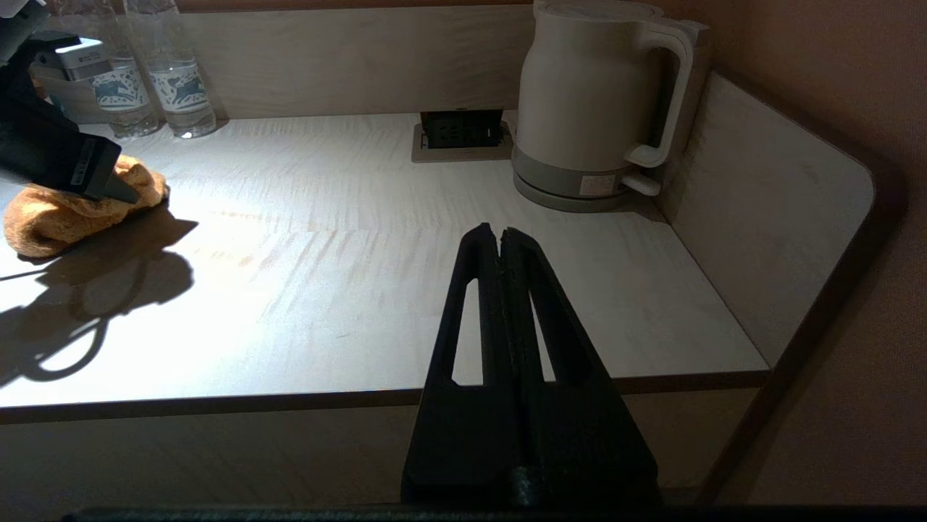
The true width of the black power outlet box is 0.053 m.
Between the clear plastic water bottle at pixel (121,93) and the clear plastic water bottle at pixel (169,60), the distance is 0.092 m.
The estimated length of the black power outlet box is 0.108 m.
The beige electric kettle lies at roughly 0.449 m from the camera.
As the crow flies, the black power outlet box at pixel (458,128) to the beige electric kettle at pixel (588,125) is 0.234 m.
